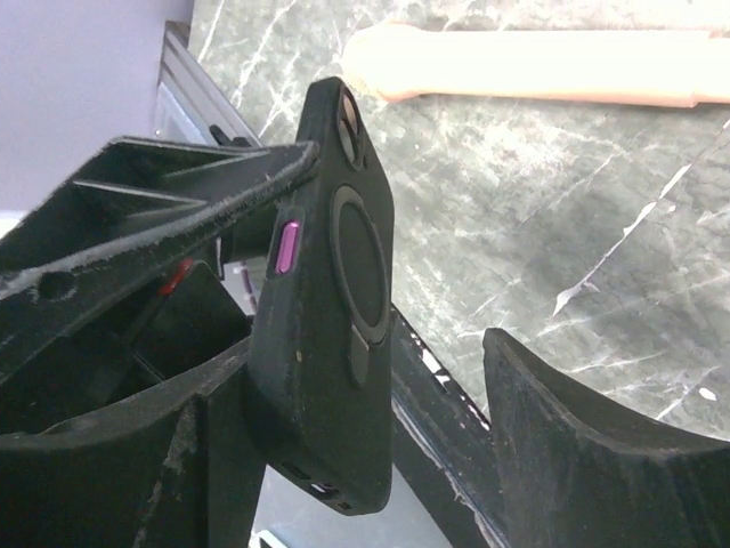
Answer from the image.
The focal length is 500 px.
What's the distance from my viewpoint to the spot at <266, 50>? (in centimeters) 46.6 cm
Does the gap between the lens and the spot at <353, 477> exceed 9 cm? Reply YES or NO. YES
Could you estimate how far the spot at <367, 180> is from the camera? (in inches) 7.6 in
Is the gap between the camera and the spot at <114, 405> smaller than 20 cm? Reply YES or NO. YES
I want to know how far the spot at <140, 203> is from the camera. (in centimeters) 16.3 cm
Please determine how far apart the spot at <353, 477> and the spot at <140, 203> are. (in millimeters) 107 mm
